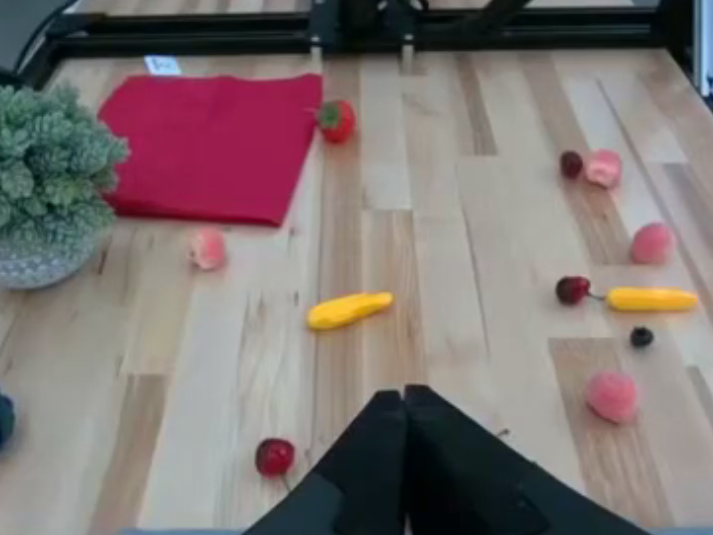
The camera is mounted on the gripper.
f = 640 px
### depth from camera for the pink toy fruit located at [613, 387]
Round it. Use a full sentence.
The distance from the camera to the pink toy fruit located at [613, 387] is 0.41 m.

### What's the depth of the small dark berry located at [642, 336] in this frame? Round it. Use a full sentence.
The distance between the camera and the small dark berry located at [642, 336] comes out to 0.45 m.

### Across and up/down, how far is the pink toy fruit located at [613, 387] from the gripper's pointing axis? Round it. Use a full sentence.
The sideways and vertical offset from the gripper's axis to the pink toy fruit located at [613, 387] is 0.17 m right and 0.14 m down.

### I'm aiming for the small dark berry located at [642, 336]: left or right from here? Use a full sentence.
Compared with the jaws, the small dark berry located at [642, 336] is off to the right.

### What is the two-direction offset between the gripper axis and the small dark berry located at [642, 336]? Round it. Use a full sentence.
To line the gripper up with the small dark berry located at [642, 336] in its own frame, it should move 0.20 m right and 0.12 m down.

